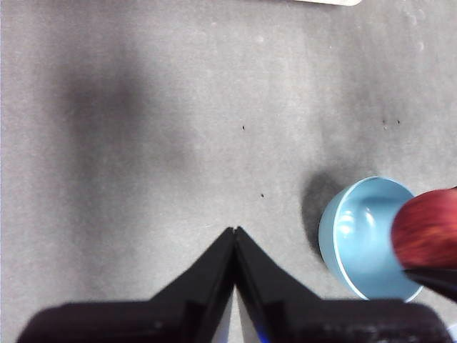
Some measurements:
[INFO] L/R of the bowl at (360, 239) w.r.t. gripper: Right.
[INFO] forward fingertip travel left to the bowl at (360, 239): 20.6 centimeters.
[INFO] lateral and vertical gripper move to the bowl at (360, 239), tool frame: Right by 13.9 centimeters; down by 12.5 centimeters.
